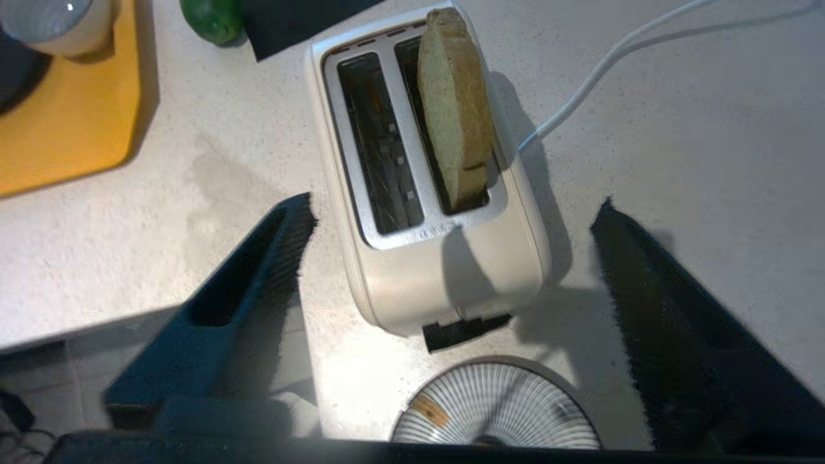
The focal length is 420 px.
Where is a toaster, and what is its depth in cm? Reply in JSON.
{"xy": [445, 266], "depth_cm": 24.9}
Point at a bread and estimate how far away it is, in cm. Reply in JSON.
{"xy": [451, 78], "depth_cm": 20.3}
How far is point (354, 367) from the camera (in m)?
0.40
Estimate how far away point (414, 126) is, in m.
0.27
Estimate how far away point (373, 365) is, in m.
0.40
